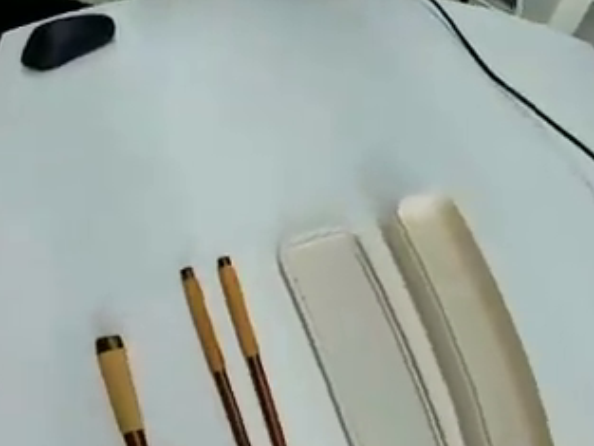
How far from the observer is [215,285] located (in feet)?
0.748

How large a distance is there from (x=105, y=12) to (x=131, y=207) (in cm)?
30.5

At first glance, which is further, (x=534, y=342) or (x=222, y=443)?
(x=534, y=342)

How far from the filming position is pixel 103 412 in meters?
0.175

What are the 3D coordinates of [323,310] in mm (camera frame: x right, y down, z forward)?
(16, 50, 231)

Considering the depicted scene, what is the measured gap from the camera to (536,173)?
0.355 metres

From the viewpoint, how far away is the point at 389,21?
46.4 cm

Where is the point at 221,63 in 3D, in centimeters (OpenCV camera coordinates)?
(-6.4, -15.0, 35.0)

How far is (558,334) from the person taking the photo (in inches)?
10.18

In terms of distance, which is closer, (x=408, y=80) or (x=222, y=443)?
(x=222, y=443)

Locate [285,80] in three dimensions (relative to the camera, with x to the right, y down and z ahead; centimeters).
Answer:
(-0.6, -12.9, 34.8)

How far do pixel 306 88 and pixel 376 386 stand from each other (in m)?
0.252

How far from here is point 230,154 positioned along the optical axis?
28.7 centimetres

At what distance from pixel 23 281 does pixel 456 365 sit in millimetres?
272

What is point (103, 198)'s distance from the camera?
0.815 ft

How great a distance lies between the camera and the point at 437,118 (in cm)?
36.0

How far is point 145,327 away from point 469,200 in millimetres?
260

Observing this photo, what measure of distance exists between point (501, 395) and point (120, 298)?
239mm

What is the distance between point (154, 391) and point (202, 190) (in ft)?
0.444

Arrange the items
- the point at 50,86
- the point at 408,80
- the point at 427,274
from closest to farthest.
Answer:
1. the point at 427,274
2. the point at 50,86
3. the point at 408,80

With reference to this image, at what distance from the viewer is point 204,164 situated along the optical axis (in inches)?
10.94

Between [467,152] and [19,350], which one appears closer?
[19,350]

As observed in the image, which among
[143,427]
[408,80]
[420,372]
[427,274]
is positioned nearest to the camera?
[143,427]
